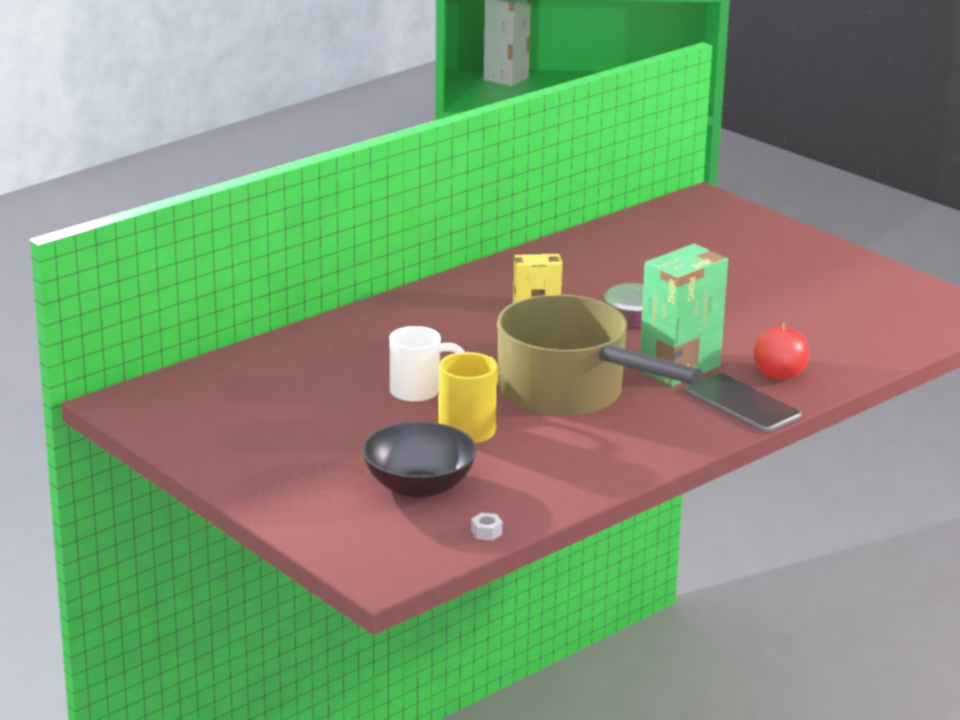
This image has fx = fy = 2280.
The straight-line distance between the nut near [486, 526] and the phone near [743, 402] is 1.6 ft.
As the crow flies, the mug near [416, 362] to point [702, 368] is 1.3 ft.
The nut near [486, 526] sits 8.8 ft from the camera.
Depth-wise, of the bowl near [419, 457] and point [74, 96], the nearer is the bowl near [419, 457].
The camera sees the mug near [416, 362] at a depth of 9.8 ft.
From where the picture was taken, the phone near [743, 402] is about 9.8 ft away.
